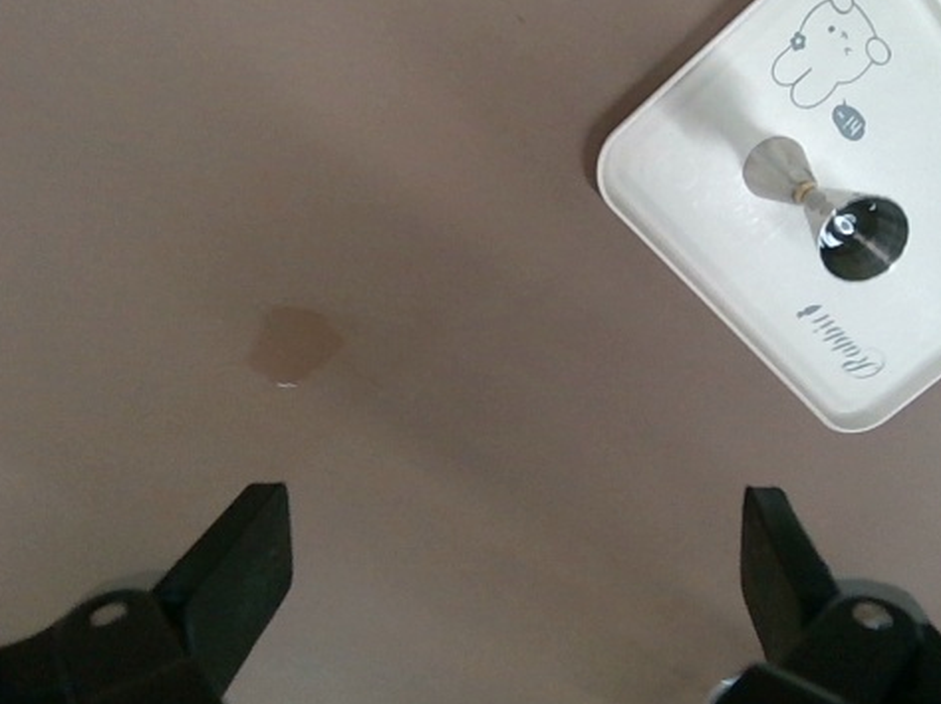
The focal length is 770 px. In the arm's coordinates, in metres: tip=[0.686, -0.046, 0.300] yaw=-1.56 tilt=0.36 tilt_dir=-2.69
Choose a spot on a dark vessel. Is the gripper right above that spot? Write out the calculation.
Dark vessel: at (854, 234)
Spot straight below the gripper: (460, 139)
Offset right in the picture ≈ 0.185 m
Offset up in the picture ≈ -0.027 m
Picture right, in the arm's axes = (cos(yaw), sin(yaw)) = (cos(-1.56), sin(-1.56)) = (0.011, -1.000)
Picture up, in the arm's axes = (-sin(yaw), cos(yaw)) = (1.000, 0.011)
Move = offset right · picture right + offset up · picture up = 0.185 · (0.011, -1.000) + (-0.027) · (1.000, 0.011) = (-0.025, -0.185) m
New position = tip + move = (0.686, -0.046) + (-0.025, -0.185) = (0.661, -0.231) m
Distance to move = √((-0.025)² + (-0.185)²) = 0.187 m
Lined up (within 0.02 m)? 0.187 ≥ 0.02, so no
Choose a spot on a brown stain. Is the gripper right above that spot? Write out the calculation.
Brown stain: at (296, 344)
Spot straight below the gripper: (460, 139)
Offset right in the picture ≈ -0.112 m
Offset up in the picture ≈ -0.128 m
Picture right, in the arm's axes = (cos(yaw), sin(yaw)) = (cos(-1.56), sin(-1.56)) = (0.011, -1.000)
Picture up, in the arm's axes = (-sin(yaw), cos(yaw)) = (1.000, 0.011)
Move = offset right · picture right + offset up · picture up = -0.112 · (0.011, -1.000) + (-0.128) · (1.000, 0.011) = (-0.129, 0.111) m
New position = tip + move = (0.686, -0.046) + (-0.129, 0.111) = (0.557, 0.065) m
Distance to move = √((-0.129)² + 0.111²) = 0.170 m
Lined up (within 0.02 m)? 0.170 ≥ 0.02, so no
